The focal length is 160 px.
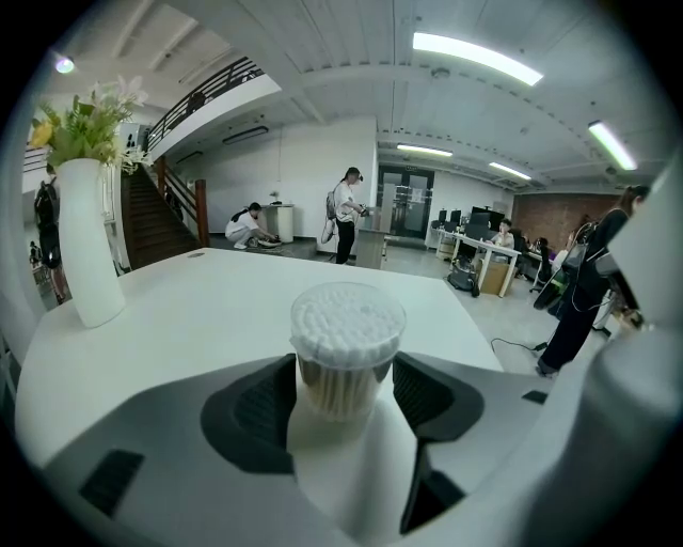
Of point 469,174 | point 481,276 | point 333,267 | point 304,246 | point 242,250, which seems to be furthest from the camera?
point 469,174

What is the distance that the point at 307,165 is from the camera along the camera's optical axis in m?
2.74

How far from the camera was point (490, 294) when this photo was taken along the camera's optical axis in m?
2.02

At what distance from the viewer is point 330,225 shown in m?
2.62

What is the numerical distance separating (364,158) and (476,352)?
3248 millimetres

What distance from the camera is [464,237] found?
2.39 metres

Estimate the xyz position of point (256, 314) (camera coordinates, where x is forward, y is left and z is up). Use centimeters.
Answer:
(18.7, 10.7, -5.0)

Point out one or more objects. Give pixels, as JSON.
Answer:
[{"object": "cotton swab container", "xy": [344, 370]}, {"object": "lid", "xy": [348, 325]}]

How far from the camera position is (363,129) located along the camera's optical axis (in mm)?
2325

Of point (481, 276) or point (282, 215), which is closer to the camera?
point (481, 276)

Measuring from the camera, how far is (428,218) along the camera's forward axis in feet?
15.31

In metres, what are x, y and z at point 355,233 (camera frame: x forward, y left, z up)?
(2.636, -0.247, 0.697)

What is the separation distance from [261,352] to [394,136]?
166.43 inches

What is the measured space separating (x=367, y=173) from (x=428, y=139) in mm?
1786

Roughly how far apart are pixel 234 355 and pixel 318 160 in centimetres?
342.0

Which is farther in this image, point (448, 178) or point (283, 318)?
point (448, 178)

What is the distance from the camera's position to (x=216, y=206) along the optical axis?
3421 mm

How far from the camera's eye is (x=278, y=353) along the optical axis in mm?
136
